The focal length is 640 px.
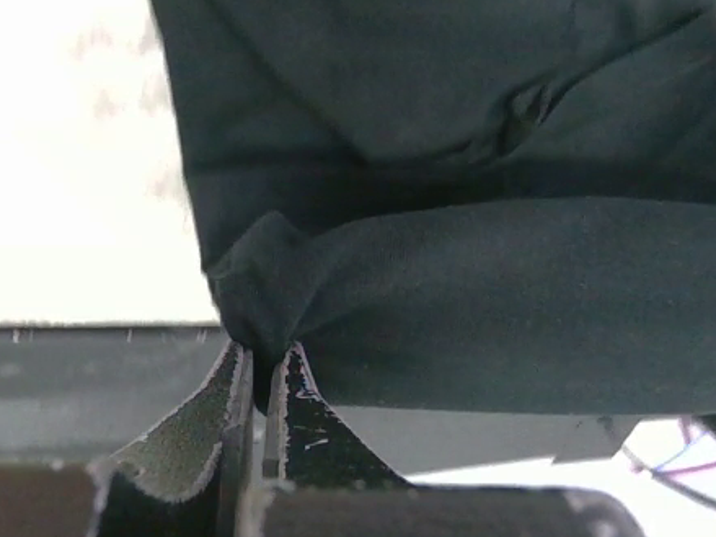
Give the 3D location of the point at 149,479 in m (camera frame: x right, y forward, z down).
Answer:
(-0.023, 0.068, 0.023)

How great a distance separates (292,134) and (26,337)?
14.1 centimetres

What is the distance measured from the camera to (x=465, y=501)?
1.30 inches

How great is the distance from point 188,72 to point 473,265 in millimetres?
130

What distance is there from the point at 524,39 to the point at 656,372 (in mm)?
148

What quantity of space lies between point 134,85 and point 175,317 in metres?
0.107

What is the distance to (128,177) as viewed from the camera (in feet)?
0.790

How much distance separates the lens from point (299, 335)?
158 millimetres

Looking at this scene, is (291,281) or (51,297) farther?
(51,297)

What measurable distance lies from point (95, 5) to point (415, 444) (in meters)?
0.311

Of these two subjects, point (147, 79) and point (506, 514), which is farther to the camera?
point (147, 79)

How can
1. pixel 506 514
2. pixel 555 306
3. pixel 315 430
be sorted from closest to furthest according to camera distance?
pixel 506 514 < pixel 315 430 < pixel 555 306

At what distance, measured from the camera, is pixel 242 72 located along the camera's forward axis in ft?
0.771

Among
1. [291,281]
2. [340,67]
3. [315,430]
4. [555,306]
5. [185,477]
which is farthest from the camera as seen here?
[340,67]

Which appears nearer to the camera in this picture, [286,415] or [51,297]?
[286,415]

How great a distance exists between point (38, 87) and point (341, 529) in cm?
22.3

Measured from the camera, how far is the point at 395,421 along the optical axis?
0.389 meters

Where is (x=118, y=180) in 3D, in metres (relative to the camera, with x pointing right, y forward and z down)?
(-0.093, 0.240, -0.034)

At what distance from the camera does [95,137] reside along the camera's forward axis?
227 mm

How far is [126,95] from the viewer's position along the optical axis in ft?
0.737

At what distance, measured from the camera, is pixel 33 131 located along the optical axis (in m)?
0.217

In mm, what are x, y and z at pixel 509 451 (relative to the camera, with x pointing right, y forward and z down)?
(106, 458, 129)

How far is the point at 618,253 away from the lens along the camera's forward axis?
17.7 centimetres
